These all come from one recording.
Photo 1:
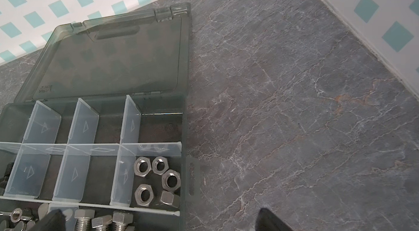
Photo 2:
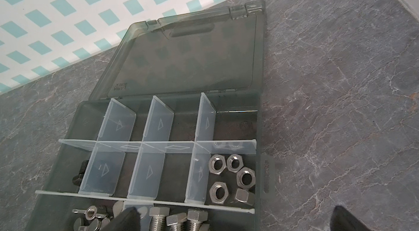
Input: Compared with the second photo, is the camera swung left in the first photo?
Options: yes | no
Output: no
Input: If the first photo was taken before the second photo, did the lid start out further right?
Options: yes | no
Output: no
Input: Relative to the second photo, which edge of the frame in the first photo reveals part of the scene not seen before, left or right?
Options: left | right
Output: right
